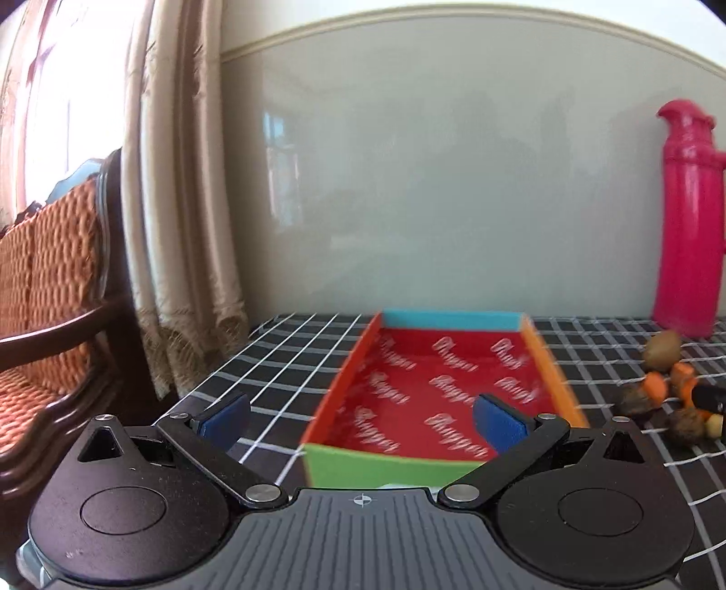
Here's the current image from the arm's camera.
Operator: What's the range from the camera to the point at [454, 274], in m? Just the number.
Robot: 0.550
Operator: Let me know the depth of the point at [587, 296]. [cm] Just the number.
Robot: 49.5
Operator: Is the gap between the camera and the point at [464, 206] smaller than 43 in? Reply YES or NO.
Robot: YES.
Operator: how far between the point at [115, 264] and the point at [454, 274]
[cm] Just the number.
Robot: 66.7
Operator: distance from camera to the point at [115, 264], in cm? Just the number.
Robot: 55.9
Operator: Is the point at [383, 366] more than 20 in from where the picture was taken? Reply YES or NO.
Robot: NO.
